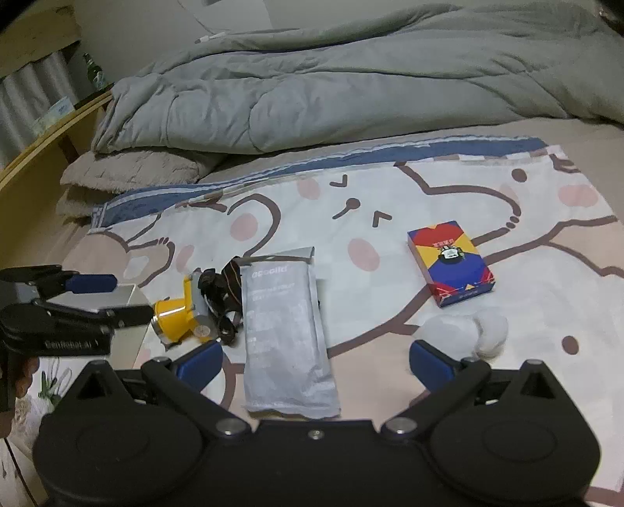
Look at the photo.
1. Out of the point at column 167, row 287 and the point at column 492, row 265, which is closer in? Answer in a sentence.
The point at column 492, row 265 is closer.
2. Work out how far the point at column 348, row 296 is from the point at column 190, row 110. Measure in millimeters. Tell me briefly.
Around 532 millimeters.
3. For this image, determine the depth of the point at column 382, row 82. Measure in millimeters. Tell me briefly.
471 millimeters from the camera.
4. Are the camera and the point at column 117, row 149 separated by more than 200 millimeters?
yes
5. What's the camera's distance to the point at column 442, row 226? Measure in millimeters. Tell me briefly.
Close to 291 millimeters.
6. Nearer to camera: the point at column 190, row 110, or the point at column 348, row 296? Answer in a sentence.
The point at column 348, row 296 is nearer the lens.
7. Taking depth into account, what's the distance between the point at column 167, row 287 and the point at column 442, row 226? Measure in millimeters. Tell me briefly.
Looks like 360 millimeters.
